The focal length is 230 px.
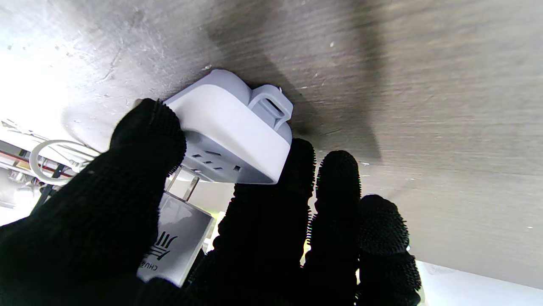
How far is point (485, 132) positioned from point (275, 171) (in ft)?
0.24

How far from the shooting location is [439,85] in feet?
0.21

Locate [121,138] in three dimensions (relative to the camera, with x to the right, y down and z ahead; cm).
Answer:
(-4.2, -0.7, 6.7)

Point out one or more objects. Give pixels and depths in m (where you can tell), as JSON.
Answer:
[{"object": "white power strip", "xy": [237, 123], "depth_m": 0.088}, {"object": "adapter", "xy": [178, 242]}]

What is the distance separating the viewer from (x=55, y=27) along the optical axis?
0.309ft

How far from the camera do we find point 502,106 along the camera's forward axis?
0.210ft

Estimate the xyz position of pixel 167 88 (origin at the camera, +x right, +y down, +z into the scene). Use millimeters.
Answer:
(-48, -36, 113)

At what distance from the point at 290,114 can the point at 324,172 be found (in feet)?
0.11

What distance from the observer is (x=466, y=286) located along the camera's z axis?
34.6 cm

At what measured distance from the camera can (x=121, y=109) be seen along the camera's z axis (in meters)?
0.16

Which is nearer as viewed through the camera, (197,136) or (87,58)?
(197,136)

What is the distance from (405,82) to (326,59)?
24 millimetres

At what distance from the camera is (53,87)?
0.526ft

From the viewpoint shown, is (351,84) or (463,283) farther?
(463,283)

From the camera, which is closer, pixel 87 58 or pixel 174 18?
pixel 174 18

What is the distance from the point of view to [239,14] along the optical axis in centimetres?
6.3

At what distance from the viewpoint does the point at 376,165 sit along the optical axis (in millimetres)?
120

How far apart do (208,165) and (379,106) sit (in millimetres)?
76
